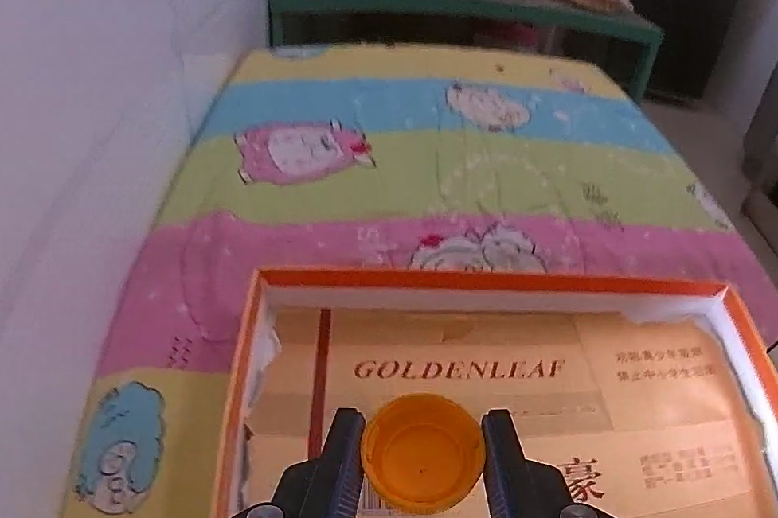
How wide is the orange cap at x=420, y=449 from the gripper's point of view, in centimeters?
3.1 centimeters
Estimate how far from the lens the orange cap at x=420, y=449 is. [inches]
4.7 inches
